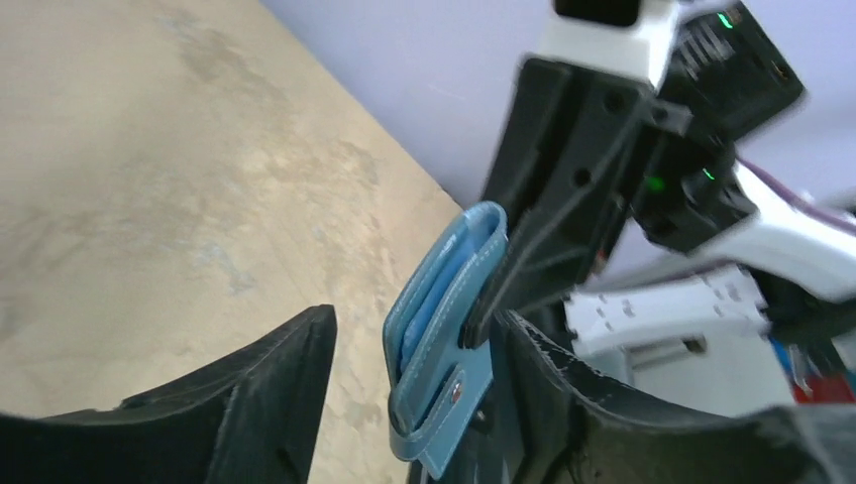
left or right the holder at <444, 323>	Right
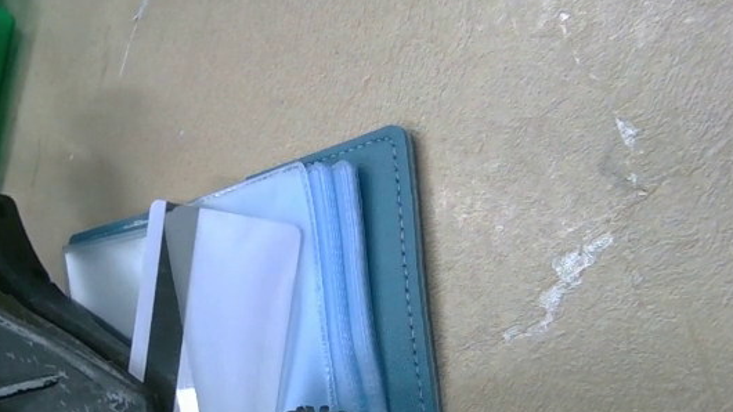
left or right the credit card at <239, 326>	Left
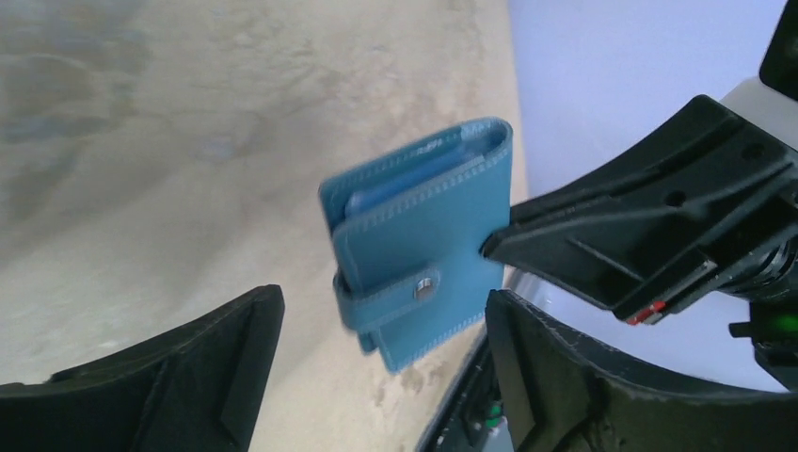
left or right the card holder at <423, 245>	Right
